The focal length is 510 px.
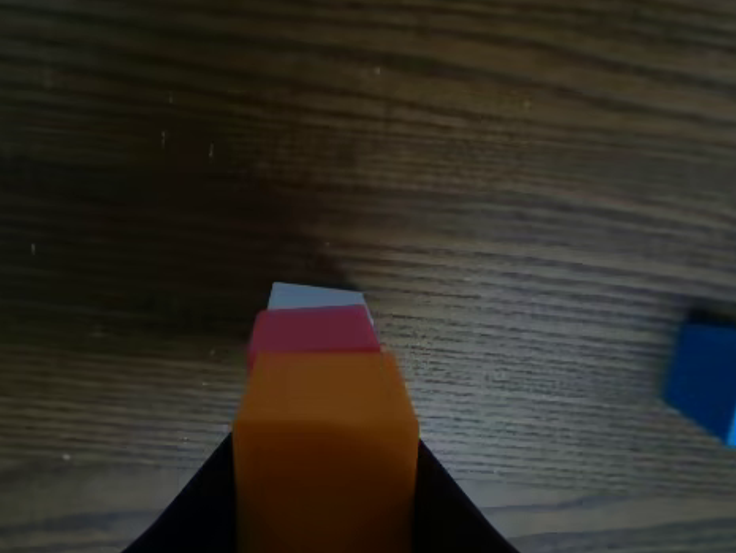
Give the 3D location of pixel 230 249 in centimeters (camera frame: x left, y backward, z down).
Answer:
(3.9, -14.2, -0.8)

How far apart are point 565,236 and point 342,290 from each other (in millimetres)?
66

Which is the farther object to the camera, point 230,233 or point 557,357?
point 557,357

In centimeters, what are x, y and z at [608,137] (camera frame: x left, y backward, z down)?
(-6.6, -14.9, -3.9)

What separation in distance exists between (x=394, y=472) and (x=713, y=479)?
6.01 inches

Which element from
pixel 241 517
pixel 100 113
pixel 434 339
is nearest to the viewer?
pixel 241 517

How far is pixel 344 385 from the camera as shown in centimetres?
8.4

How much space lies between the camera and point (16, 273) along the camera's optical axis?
135 mm

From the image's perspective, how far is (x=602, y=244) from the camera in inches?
6.11

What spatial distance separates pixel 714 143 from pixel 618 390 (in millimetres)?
77

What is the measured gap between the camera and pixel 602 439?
16.9cm

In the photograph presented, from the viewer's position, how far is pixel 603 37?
0.468 feet

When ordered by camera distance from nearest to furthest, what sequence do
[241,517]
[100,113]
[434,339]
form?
[241,517], [100,113], [434,339]

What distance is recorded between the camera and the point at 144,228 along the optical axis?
13.7 centimetres

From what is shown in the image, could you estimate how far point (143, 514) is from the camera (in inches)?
6.11

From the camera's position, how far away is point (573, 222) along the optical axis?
0.153 metres

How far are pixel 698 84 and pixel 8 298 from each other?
0.661 feet

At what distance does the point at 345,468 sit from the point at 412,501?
0.012 m

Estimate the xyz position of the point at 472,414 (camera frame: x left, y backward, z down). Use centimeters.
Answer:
(-3.2, -16.2, 4.2)

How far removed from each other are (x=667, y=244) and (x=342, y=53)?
0.356 ft

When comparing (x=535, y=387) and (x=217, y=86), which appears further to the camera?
(x=535, y=387)

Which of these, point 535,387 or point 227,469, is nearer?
point 227,469

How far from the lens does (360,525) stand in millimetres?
77
